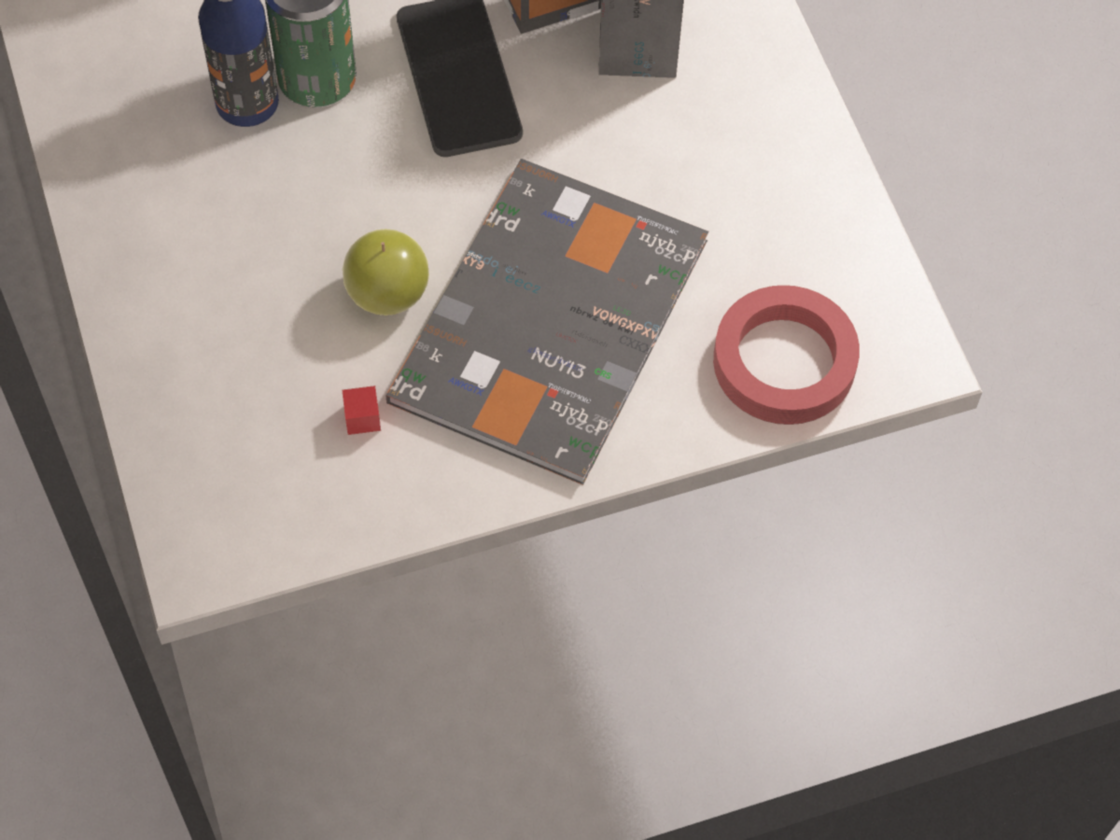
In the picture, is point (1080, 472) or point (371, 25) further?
point (1080, 472)

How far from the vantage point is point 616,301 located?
1734 millimetres

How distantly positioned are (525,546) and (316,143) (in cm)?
64.2

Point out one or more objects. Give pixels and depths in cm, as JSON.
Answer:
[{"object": "block", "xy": [361, 410], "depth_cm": 167.1}, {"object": "book", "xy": [549, 320], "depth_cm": 172.5}]

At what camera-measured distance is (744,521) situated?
2.342 meters

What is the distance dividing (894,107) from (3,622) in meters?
1.172

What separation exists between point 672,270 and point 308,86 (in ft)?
1.106

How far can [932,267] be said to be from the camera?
8.195ft

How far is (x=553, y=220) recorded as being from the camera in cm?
177.0

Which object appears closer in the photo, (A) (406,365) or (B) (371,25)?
(A) (406,365)

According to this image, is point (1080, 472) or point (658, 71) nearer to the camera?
point (658, 71)

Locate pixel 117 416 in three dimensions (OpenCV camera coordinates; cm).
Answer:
(-34.0, -0.2, 169.5)

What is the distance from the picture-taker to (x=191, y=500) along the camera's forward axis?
1.662 m

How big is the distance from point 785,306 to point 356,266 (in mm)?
335

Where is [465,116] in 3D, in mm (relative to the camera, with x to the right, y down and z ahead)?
(-78, -251, 1824)

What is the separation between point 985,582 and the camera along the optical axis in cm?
231.3

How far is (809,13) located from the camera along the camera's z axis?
8.752 feet

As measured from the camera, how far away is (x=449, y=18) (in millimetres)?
1872
